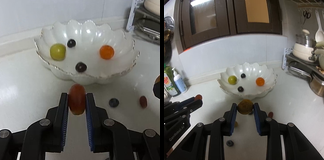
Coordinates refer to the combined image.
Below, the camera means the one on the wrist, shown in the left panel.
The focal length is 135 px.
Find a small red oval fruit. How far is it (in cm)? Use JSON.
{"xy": [143, 101], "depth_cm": 27.8}
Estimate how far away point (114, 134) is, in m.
0.064
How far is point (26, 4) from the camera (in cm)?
36.0
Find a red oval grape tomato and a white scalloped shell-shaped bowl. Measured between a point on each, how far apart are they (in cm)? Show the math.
Red oval grape tomato: at (77, 100), depth: about 11.5 cm
White scalloped shell-shaped bowl: at (124, 43), depth: about 40.4 cm
Difference in the image plane: about 17.6 cm
Depth difference = 40.4 - 11.5 = 28.9 cm
Distance = sqrt(difference in the image plane^2 + depth difference^2) = sqrt(17.6^2 + 28.9^2) = 33.8 cm
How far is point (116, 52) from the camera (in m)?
0.411
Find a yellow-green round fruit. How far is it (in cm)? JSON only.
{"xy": [57, 51], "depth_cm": 35.9}
